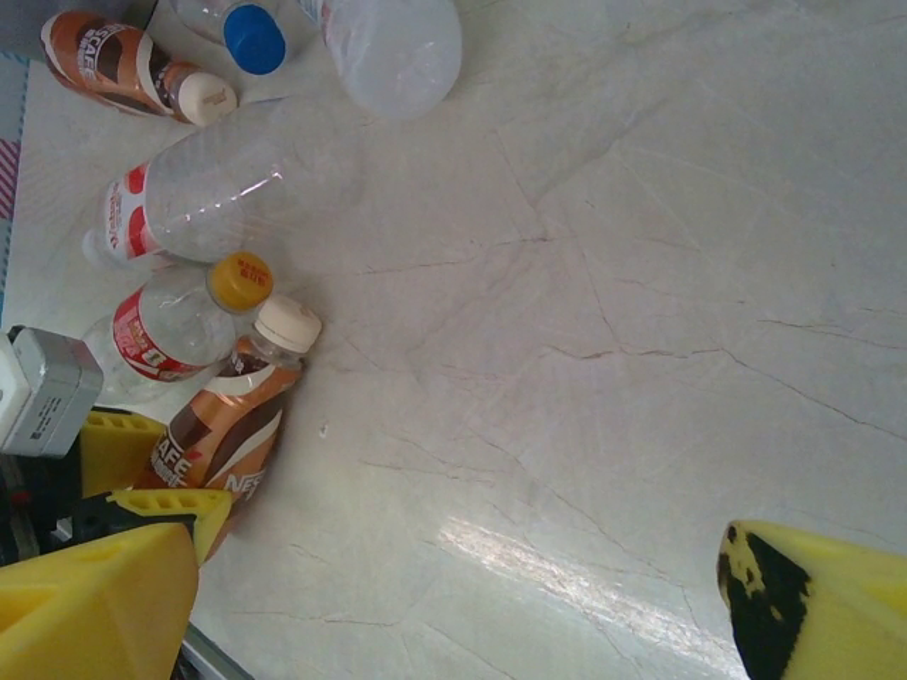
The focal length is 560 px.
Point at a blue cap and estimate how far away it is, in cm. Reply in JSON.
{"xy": [252, 38], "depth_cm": 30.1}
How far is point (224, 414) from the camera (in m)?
0.295
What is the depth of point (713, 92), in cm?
20.0
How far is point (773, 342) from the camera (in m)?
0.187
